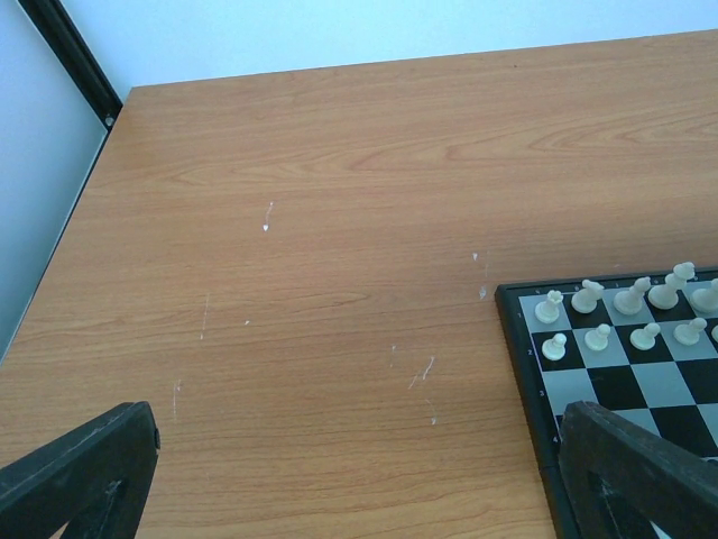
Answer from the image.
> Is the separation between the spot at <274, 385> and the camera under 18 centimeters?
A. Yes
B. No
B
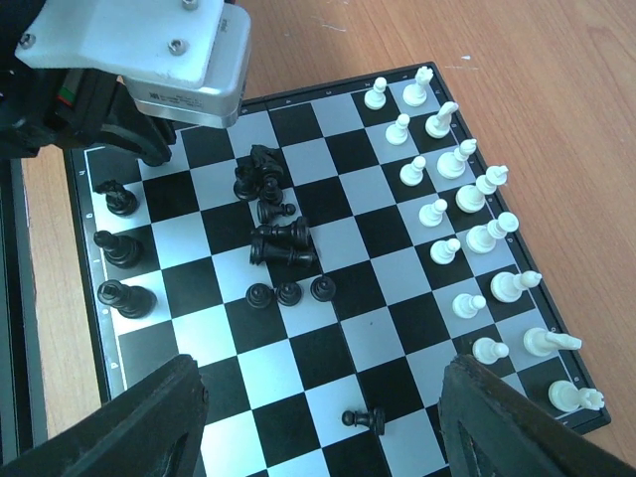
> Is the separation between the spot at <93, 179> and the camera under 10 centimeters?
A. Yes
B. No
B
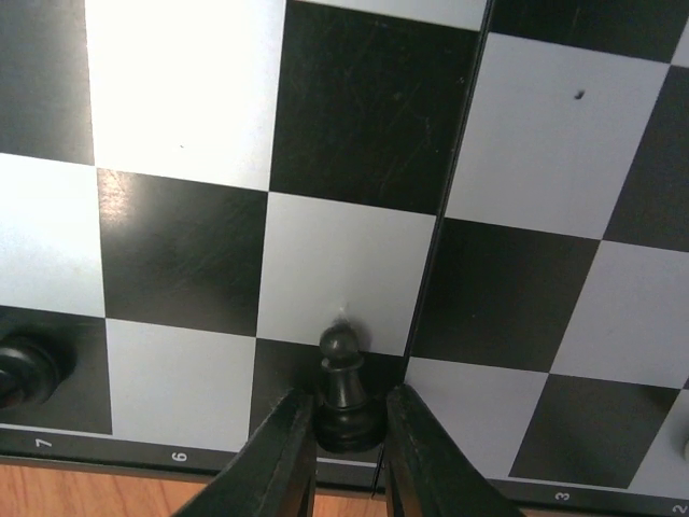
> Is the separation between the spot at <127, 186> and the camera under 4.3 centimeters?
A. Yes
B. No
B
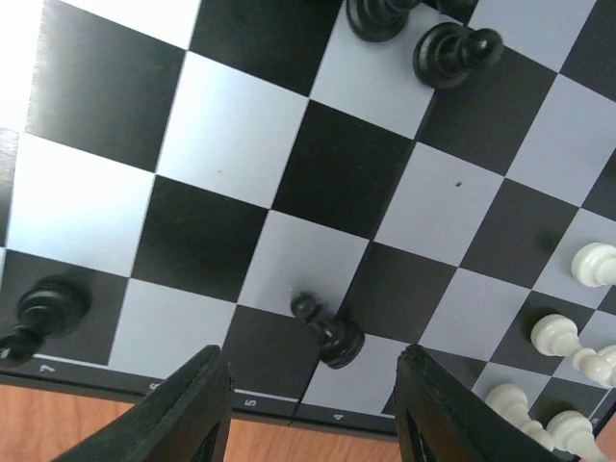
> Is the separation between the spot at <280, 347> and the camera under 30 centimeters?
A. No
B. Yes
B
